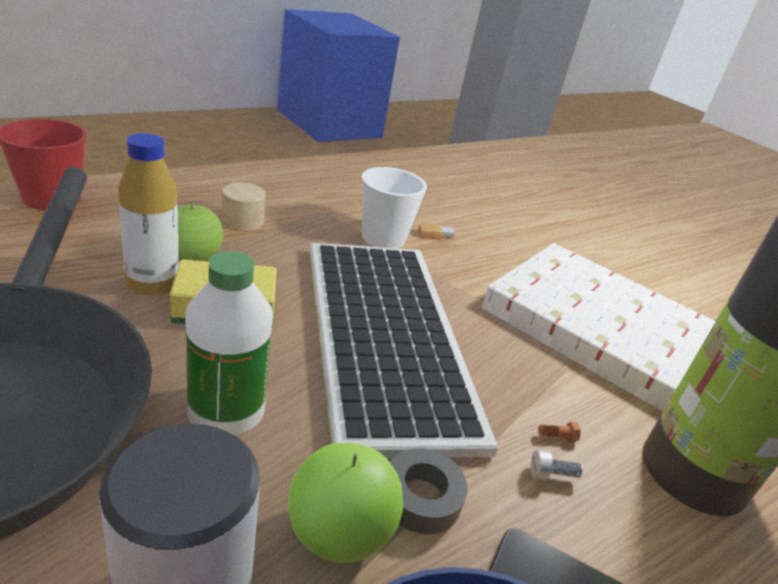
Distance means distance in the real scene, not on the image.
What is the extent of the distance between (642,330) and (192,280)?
1.481 ft

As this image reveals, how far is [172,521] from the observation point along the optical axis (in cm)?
27.5

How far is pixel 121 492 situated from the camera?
0.283 metres

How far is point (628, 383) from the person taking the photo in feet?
1.925

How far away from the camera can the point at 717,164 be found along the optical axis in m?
1.277

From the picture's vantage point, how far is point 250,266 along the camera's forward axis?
41.0cm

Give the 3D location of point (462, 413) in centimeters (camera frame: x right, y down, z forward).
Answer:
(6.0, 9.9, 50.1)

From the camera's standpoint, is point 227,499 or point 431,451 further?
point 431,451

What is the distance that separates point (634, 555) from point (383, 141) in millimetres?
2566

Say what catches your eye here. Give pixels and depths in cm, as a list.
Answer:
- book (601, 321): 63.2 cm
- cup (41, 163): 63.8 cm

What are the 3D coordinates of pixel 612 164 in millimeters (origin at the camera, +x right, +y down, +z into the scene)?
(423, -241, 1157)

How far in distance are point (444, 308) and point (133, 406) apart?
0.336 metres

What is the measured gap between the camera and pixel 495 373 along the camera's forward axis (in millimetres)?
578

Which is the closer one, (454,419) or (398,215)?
(454,419)

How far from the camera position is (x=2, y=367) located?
47.3 cm

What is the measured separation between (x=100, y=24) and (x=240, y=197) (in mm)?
2110

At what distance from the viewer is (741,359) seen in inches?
16.62

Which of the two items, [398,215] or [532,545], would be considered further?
[398,215]
